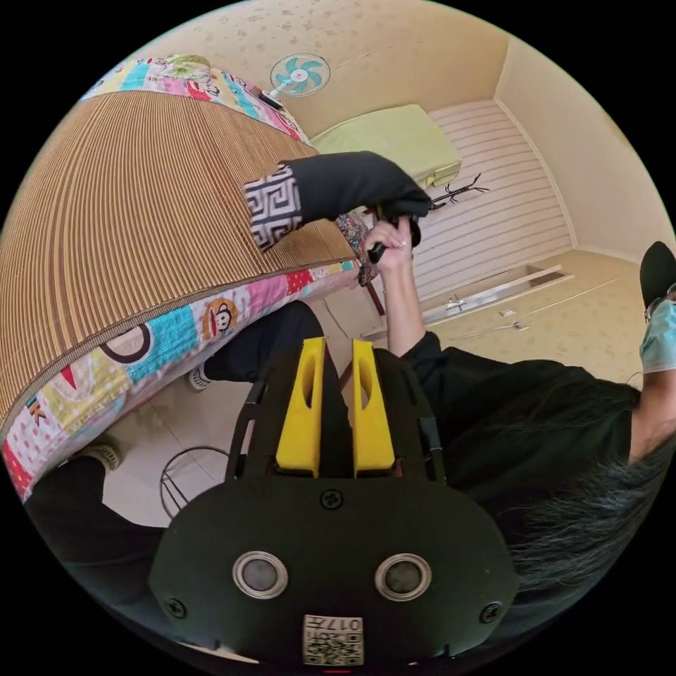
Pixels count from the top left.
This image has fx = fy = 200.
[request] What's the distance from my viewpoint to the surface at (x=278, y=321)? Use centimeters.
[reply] 43.3 cm
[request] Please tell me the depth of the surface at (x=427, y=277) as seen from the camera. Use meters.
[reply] 2.294 m
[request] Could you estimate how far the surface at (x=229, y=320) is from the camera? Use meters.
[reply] 0.308 m
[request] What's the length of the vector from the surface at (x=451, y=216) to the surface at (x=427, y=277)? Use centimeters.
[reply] 84.0 cm
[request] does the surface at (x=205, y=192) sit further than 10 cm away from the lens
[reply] yep
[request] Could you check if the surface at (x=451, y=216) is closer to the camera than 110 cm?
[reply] nope
